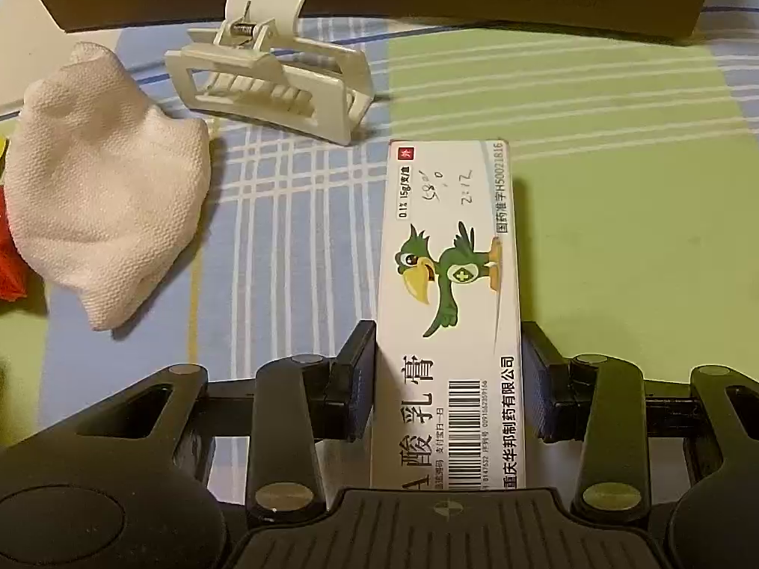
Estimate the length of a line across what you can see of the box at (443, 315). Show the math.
Physical size: about 3.5 cm
Endpoints: (377, 316), (519, 314)
Apparent size = sqrt((519 - 377)^2 + (316 - 314)^2) = 142 px
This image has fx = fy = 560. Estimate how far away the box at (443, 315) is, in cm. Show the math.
Depth = focal length * physical size / apparent size = 560 * 3.5 / 142 = 13.8 cm
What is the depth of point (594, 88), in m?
0.22
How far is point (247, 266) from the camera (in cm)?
19.0
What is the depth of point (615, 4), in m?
0.22
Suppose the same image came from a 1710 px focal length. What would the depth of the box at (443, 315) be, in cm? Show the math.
Depth = focal length * physical size / apparent size = 1710 * 3.5 / 142 = 42.1 cm
